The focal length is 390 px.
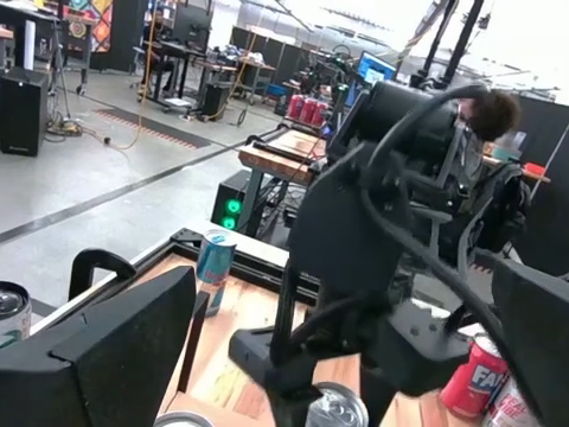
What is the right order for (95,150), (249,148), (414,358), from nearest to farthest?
1. (414,358)
2. (249,148)
3. (95,150)

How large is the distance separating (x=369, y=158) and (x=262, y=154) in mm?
1679

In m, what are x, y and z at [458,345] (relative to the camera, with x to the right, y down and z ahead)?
(0.113, 0.086, 0.243)

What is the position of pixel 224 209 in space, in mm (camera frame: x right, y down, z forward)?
(-367, -26, 2400)

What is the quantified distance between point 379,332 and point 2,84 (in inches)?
152.35

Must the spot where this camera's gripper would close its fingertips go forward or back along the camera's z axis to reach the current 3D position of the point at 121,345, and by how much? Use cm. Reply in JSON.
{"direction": "back", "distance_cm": 3.7}

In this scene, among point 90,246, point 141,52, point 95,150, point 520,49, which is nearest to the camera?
point 90,246

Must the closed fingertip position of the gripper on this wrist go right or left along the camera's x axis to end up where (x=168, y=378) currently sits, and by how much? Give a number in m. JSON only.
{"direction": "left", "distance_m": 0.042}

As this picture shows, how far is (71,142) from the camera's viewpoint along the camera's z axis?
12.790 feet

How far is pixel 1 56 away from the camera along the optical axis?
356.5cm

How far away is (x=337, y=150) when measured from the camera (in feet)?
0.862

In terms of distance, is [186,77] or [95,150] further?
[186,77]

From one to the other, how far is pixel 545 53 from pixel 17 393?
217.11 inches

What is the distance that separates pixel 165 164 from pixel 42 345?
4200 millimetres

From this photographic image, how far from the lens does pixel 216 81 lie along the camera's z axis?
228.85 inches

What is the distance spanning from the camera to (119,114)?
17.304 ft

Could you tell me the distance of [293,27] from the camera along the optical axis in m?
5.391

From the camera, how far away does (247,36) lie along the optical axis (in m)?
5.634

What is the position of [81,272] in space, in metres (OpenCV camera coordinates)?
(-0.333, 0.096, 0.641)

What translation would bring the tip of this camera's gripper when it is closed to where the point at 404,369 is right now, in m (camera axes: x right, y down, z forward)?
(0.060, 0.077, 0.124)

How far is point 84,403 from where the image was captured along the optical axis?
0.207 feet

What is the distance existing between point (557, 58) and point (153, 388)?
5.495 meters

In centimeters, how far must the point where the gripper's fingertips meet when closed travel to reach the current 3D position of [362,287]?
10.4

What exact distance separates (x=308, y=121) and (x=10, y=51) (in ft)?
10.553

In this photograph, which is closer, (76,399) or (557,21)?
(76,399)

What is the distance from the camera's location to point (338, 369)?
1.982 feet

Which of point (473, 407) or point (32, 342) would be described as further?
point (473, 407)
